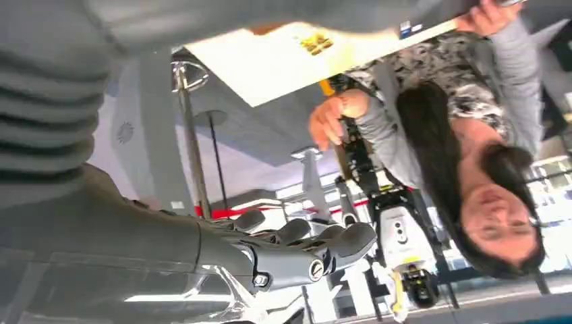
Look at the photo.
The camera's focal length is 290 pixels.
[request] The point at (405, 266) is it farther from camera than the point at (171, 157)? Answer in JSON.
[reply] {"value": true}
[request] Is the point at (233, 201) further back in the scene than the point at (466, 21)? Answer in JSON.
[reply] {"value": true}
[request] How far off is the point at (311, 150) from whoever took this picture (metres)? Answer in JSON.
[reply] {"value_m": 3.46}
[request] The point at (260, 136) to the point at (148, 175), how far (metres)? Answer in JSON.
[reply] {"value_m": 1.74}
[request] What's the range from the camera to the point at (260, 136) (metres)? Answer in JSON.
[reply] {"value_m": 2.79}
